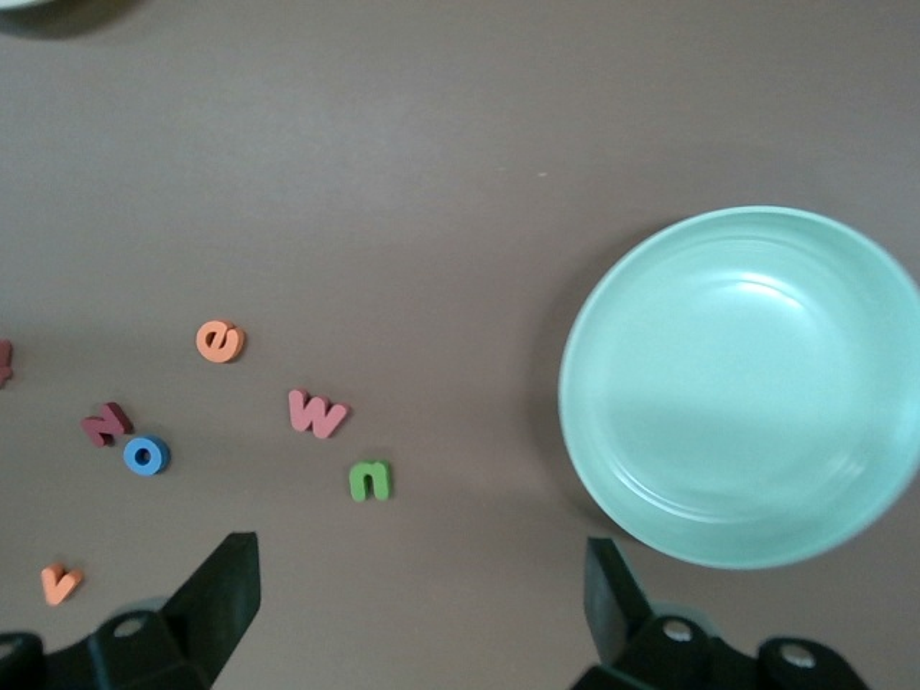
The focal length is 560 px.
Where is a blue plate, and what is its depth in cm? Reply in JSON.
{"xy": [739, 381], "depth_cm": 31.8}
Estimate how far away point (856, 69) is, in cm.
29.6
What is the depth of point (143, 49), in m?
0.32
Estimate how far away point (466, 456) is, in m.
0.34
